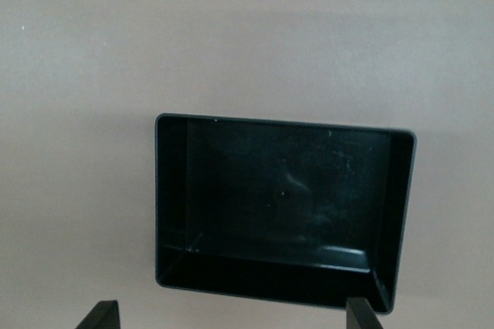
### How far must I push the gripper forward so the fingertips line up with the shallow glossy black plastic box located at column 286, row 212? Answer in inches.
About 16.8 inches.

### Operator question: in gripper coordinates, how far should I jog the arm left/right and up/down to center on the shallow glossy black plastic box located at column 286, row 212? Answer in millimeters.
You'd move 58 millimeters right and 64 millimeters down.

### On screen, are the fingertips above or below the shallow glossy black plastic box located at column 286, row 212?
In the 2D image, the fingertips are below the shallow glossy black plastic box located at column 286, row 212.

